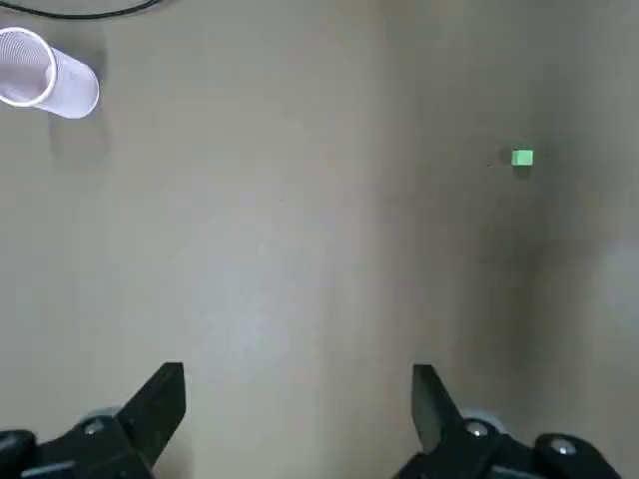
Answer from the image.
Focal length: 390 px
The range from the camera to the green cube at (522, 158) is 21.3 in.
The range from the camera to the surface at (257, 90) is 22.2 in.
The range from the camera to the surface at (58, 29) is 22.5 in.
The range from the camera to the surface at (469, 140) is 21.9 in.
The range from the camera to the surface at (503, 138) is 21.8 in.
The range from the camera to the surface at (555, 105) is 21.5 in.
